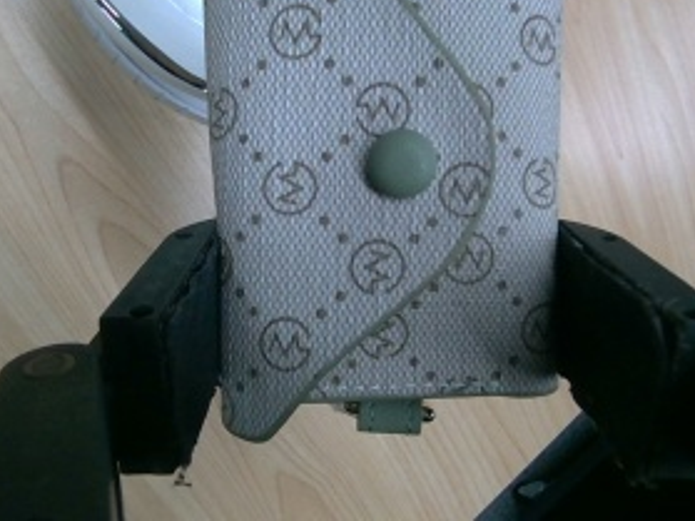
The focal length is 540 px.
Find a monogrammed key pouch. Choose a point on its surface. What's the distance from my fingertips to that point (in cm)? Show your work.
Where the fingertips would meet: pixel (383, 253), depth: about 11.2 cm
Monogrammed key pouch: pixel (379, 173), depth: about 8.2 cm
Forward = object depth - fingertip depth = 8.2 - 11.2 = -3.0 cm
Right of the fingertips: about -0.3 cm
Down from the fingertips: about -1.4 cm
Straight-line distance = sqrt(forward^2 + right^2 + down^2) = sqrt((-3.0)^2 + (-0.3)^2 + (-1.4)^2) = 3.3 cm
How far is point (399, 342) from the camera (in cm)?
8.7
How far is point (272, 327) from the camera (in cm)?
8.6
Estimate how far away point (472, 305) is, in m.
0.09
